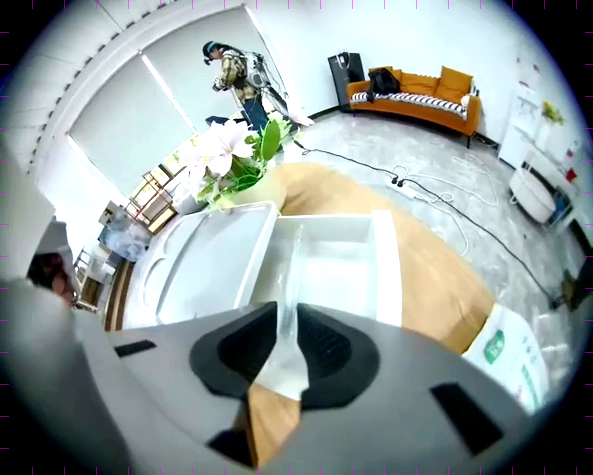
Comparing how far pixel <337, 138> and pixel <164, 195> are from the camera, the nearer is pixel <337, 138>.
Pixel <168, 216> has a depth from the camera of 2.00 metres.
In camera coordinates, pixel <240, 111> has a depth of 1.87 metres.
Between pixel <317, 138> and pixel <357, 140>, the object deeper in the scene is pixel <317, 138>.
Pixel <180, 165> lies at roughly 1.97 metres from the camera.
